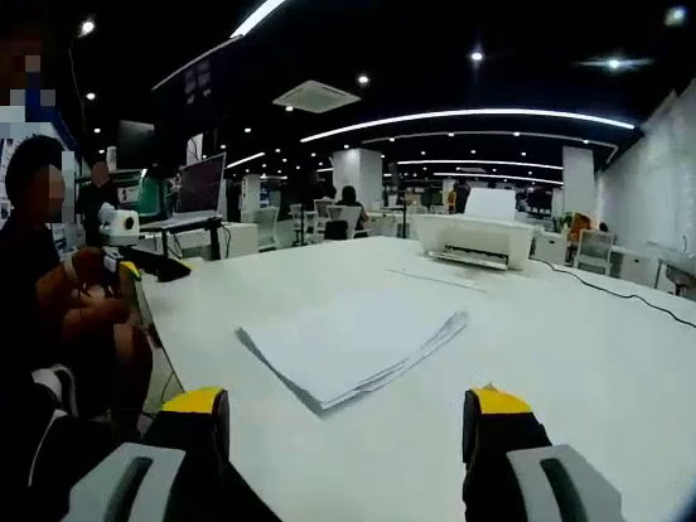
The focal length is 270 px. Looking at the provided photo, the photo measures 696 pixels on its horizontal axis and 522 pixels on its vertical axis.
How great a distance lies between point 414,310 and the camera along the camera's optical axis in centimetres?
43.4

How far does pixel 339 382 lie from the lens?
0.247 meters

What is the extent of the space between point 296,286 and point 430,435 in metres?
0.430

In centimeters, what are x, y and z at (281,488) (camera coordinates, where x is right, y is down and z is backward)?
(-4.3, 14.9, -12.2)

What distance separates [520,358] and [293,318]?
33.3cm

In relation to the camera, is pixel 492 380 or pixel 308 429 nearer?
pixel 308 429

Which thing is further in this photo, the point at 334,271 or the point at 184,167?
the point at 184,167

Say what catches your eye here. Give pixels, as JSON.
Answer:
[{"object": "person", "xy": [35, 284]}, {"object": "cable", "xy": [637, 296]}]

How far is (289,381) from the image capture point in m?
0.246

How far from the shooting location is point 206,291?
50.6 centimetres

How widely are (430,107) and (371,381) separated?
4.714 m

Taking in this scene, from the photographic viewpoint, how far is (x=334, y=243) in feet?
3.752

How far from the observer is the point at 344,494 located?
0.397 ft

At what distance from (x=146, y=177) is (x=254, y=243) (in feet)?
3.813

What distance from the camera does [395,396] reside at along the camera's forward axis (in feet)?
0.740

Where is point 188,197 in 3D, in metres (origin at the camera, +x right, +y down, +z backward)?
(-0.689, -0.284, -0.982)

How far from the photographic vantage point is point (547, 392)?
0.196 metres

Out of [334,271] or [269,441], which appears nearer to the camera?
[269,441]
